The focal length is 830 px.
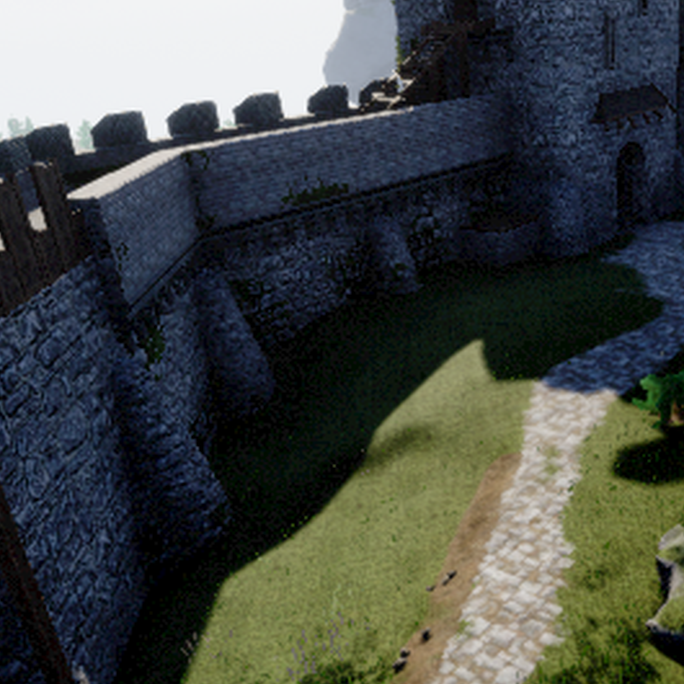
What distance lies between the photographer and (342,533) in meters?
20.6

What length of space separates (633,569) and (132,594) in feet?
38.8

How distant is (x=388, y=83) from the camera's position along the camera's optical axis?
3607 cm

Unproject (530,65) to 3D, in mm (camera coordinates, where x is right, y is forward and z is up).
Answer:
(8359, 36286, 11839)

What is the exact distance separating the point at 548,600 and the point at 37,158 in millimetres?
22633

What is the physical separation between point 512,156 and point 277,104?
35.9 ft

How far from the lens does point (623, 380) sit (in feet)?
73.4

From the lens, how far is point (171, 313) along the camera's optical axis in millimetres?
25903

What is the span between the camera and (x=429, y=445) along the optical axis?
22.6 meters

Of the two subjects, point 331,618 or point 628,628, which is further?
point 331,618

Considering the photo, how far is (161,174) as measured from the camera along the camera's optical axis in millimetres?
25121

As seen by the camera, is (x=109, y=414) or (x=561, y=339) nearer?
(x=109, y=414)

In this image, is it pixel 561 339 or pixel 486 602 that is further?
pixel 561 339

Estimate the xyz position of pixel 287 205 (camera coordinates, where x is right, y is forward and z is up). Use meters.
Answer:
(-1.68, 30.64, 4.71)

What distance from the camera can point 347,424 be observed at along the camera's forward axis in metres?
25.6

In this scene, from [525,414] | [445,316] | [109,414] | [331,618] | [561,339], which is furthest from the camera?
[445,316]

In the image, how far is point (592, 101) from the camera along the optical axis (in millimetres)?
36497

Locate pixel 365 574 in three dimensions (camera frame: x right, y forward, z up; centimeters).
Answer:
(57, 1783, -512)

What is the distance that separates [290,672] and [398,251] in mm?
22046

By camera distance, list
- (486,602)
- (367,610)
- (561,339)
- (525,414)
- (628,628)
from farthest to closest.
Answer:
(561,339) > (525,414) > (367,610) > (486,602) > (628,628)

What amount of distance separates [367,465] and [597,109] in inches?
870

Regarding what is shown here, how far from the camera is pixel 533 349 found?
25747 mm

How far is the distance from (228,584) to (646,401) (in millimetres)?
11571
